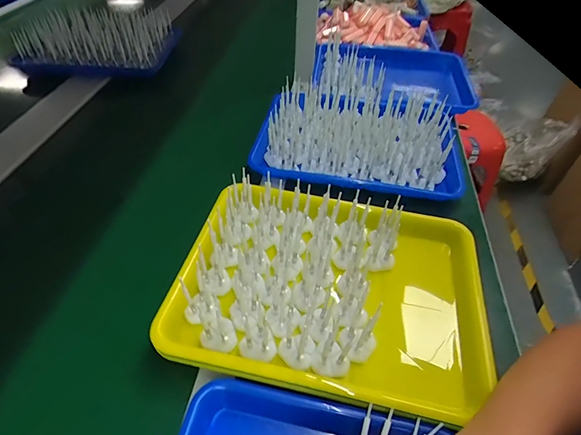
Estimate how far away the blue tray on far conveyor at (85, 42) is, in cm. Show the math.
Opposite edges: (10, 35), (180, 35)
Actual size: about 39.7 cm
Apparent size = 180 - 10 = 170 px
Focal length: about 370 px
Depth = focal length * actual size / apparent size = 370 * 39.7 / 170 = 86.4 cm
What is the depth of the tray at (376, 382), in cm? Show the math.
Opposite edges: (160, 303), (497, 380)
Actual size: about 39.5 cm
Apparent size = sqrt((497 - 160)^2 + (380 - 303)^2) = 346 px
Depth = focal length * actual size / apparent size = 370 * 39.5 / 346 = 42.2 cm
